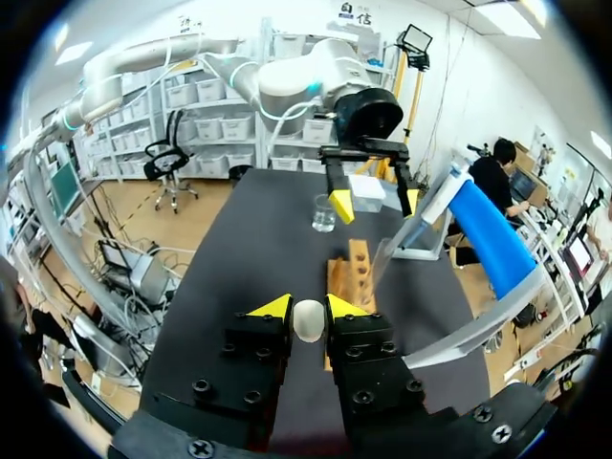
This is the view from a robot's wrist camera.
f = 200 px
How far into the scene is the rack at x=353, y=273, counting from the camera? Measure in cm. 33.7 centimetres
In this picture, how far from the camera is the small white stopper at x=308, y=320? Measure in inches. 3.7 inches
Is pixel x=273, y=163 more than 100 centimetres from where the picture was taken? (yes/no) yes
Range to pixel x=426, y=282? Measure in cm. 42.2 centimetres
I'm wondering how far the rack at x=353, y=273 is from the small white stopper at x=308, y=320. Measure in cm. 25.7 centimetres
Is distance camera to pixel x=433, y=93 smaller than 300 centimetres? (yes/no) yes
